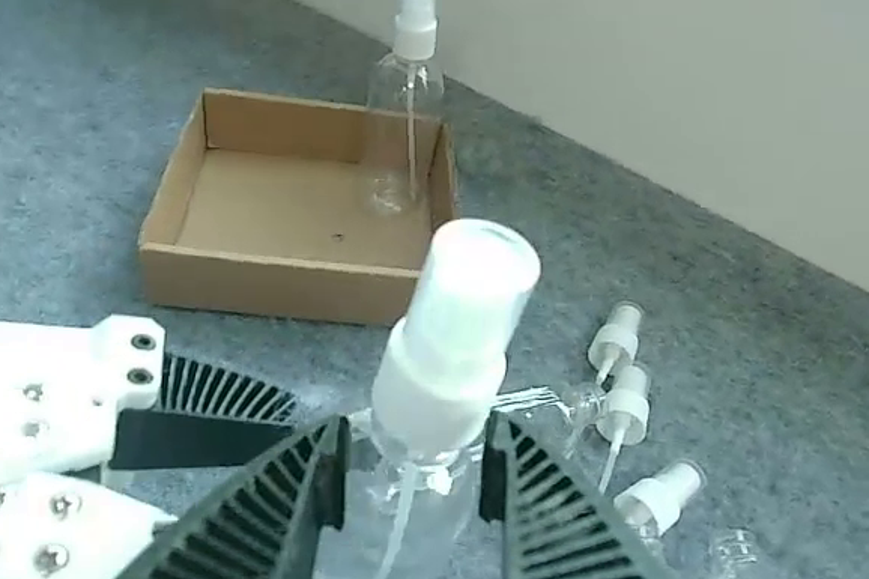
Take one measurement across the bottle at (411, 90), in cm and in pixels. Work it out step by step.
Actual size ≈ 4.2 cm
Endpoints: (368, 86), (443, 93)
Size in pixels = √((443 - 368)² + (93 - 86)²) = 75 px
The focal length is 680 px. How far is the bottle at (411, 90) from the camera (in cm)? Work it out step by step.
Distance = focal length × actual size / size in pixels = 680 × 4.2 / 75 = 38.1 cm
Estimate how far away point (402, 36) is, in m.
0.34
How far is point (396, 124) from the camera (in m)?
0.38
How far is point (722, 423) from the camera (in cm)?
34.4
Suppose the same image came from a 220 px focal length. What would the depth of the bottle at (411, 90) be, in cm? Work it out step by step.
Distance = focal length × actual size / size in pixels = 220 × 4.2 / 75 = 12.3 cm
